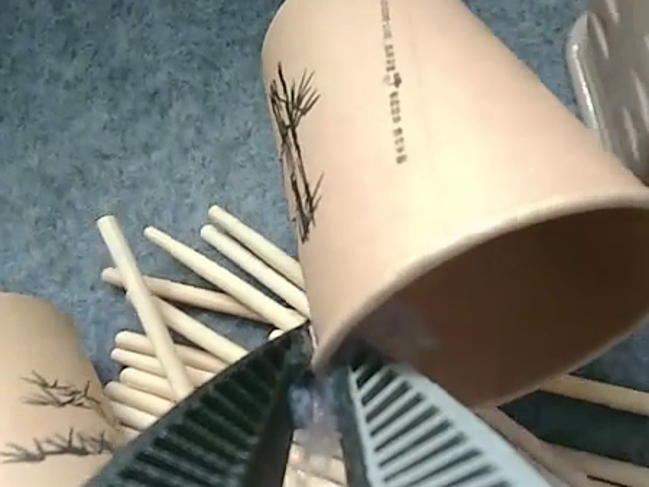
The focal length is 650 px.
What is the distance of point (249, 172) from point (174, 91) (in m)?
0.044

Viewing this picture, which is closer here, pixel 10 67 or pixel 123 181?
pixel 123 181

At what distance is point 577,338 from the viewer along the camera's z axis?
0.150 m

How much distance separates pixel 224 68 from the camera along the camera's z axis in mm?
227

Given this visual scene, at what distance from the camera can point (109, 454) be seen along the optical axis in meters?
0.150

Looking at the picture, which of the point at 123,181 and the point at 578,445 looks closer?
the point at 578,445

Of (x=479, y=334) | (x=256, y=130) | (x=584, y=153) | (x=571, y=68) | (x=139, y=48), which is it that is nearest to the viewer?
(x=584, y=153)

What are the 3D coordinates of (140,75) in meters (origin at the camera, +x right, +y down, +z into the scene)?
(-0.066, -0.060, 0.235)

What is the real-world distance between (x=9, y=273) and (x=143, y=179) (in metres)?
0.057

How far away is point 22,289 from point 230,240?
0.077 meters

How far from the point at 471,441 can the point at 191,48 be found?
0.185 m

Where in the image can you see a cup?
[448,187]

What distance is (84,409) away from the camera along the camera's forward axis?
0.158 metres

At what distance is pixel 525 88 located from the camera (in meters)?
0.124

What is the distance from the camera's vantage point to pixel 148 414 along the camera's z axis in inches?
7.82

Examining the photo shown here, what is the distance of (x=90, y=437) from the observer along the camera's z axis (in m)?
0.150

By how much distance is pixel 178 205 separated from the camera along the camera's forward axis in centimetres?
21.8

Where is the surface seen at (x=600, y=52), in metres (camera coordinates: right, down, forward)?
(0.070, -0.048, 0.165)
